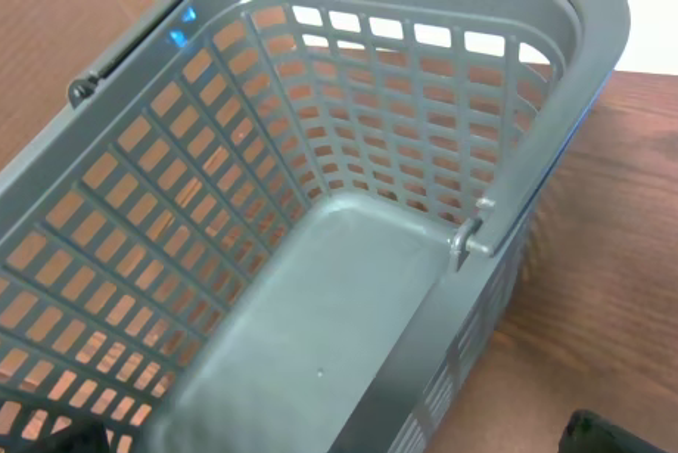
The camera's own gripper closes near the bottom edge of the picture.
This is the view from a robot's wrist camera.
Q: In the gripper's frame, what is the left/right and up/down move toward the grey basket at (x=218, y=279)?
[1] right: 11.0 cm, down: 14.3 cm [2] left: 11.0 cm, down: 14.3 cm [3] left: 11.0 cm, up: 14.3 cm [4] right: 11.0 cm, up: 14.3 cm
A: 2
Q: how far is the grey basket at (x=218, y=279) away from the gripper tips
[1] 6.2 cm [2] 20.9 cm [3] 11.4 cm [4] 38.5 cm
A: 4
